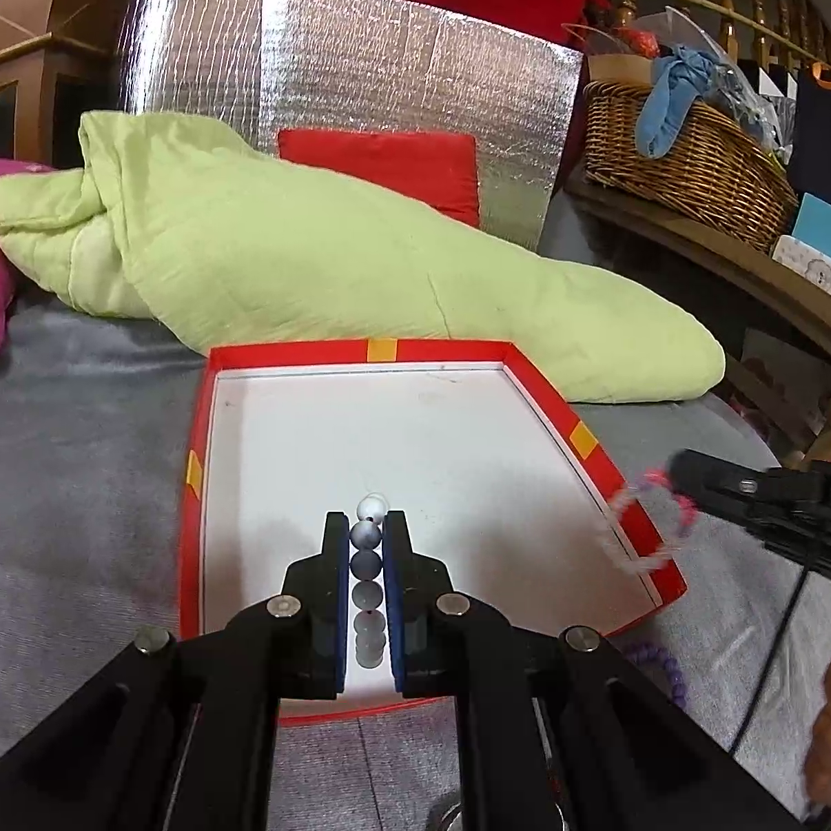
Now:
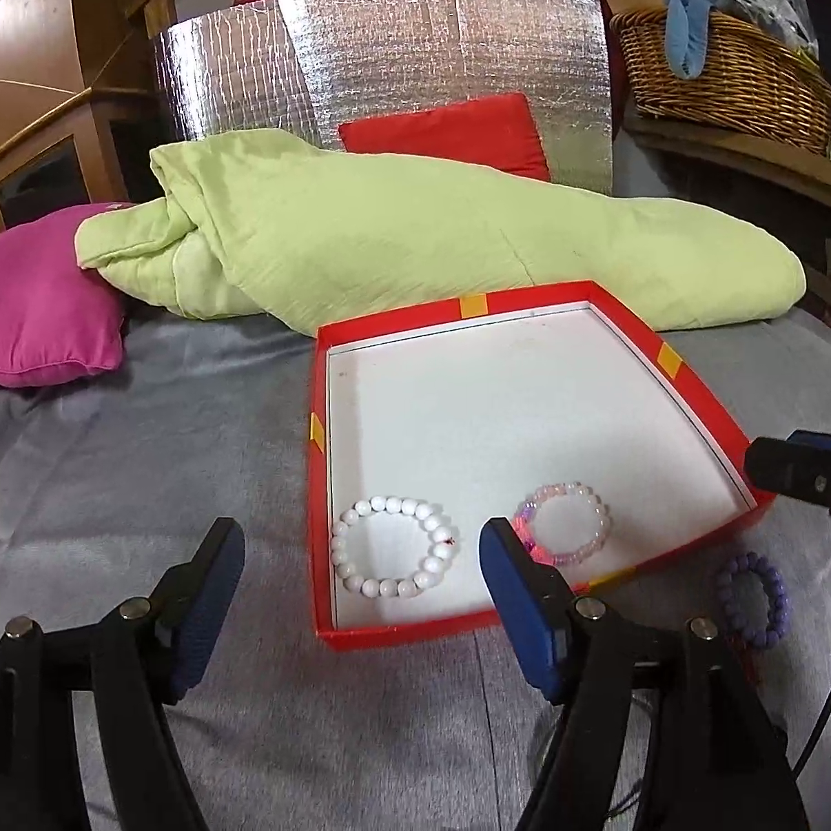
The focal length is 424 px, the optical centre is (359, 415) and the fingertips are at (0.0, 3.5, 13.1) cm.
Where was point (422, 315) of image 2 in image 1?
[326, 352]
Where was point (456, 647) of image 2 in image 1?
[338, 733]
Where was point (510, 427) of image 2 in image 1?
[406, 492]
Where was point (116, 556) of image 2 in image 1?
out of view
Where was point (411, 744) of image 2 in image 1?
out of view
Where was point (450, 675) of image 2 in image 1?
[334, 764]
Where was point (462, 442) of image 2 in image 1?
[352, 502]
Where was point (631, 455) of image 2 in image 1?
[531, 535]
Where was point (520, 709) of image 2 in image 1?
[411, 802]
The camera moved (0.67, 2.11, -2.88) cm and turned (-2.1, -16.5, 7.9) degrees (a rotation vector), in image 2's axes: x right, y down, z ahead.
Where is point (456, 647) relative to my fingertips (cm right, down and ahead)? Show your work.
Match in image 1: (338, 733)
Lens distortion: too large to triangulate
Estimated depth ≈ 17.3 cm
Right of the camera ≈ 4.5 cm
Down from the camera ≈ 10.8 cm
Offset = (right, down, depth) - fingertips = (4.5, 10.8, 17.3) - (0.0, 3.5, 13.1) = (4.5, 7.3, 4.2) cm
If I closed now, would that point be between the fingertips? no
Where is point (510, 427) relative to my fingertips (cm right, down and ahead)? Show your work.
Match in image 1: (406, 492)
Lens distortion: too large to triangulate
Estimated depth ≈ 26.6 cm
Right of the camera ≈ 10.0 cm
Down from the camera ≈ 0.8 cm
Offset = (right, down, depth) - fingertips = (10.0, 0.8, 26.6) - (0.0, 3.5, 13.1) = (10.0, -2.7, 13.5) cm
If I closed now, would that point be between the fingertips? no
